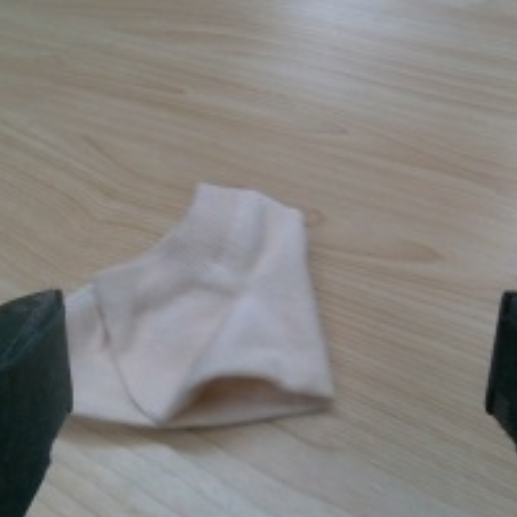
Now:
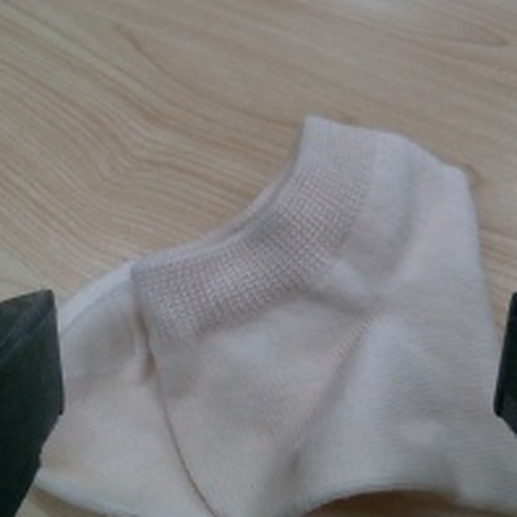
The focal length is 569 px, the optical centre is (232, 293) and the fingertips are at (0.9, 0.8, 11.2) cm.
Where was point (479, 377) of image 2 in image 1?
[301, 324]
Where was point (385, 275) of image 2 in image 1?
[246, 271]
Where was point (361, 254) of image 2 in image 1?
[230, 260]
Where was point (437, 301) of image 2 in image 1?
[277, 284]
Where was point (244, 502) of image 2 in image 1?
[162, 405]
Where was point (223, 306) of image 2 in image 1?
[148, 296]
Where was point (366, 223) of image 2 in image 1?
[234, 242]
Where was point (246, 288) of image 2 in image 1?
[162, 284]
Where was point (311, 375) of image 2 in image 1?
[202, 333]
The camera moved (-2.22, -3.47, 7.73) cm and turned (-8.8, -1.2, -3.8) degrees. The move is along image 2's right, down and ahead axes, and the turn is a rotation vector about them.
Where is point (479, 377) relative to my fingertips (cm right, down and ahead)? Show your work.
Same point in image 1: (301, 324)
Lens distortion: small
Without the rotation = (301, 324) rotated by (8.8, 1.2, 3.8) degrees = (314, 241)
Parallax in x = 314 − 479 = -165 px
Pixels from centre = 314 − 232 = 82 px
Depth = (focal length × move right − pixels from centre × move ahead) ÷ parallax = (569 × (-2.22) − 82 × 7.73) ÷ (-165) = (-1263.18 − 633.86) ÷ (-165) = -1897.04 ÷ (-165) = 11.5 cm
Right of the camera = (x − centre x) × depth ÷ focal length = (479 − 232) × 11.5 ÷ 569 = 5.0 cm
Down from the camera = (y − centre y) × depth ÷ focal length = (377 − 293) × 11.5 ÷ 569 = 1.7 cm
From the fingertips = (right, down, depth) − fingertips = (5.0, 1.7, 11.5) − (0.9, 0.8, 11.2) = (4.1, 0.9, 0.3) cm
Between the fingers? maybe
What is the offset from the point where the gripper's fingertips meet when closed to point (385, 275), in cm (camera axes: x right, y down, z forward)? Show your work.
Same point in image 1: (246, 271)
Lens distortion: small
Without the rotation = (246, 271) rotated by (8.8, 1.2, 3.8) degrees = (263, 184)
Parallax in x = 263 − 385 = -122 px
Pixels from centre = 263 − 232 = 31 px
Depth = (focal length × move right − pixels from centre × move ahead) ÷ parallax = (569 × (-2.22) − 31 × 7.73) ÷ (-122) = (-1263.18 − 239.63) ÷ (-122) = -1502.81 ÷ (-122) = 12.3 cm
Right of the camera = (x − centre x) × depth ÷ focal length = (385 − 232) × 12.3 ÷ 569 = 3.3 cm
Down from the camera = (y − centre y) × depth ÷ focal length = (275 − 293) × 12.3 ÷ 569 = -0.4 cm
From the fingertips = (right, down, depth) − fingertips = (3.3, -0.4, 12.3) − (0.9, 0.8, 11.2) = (2.4, -1.2, 1.1) cm
Between the fingers? maybe
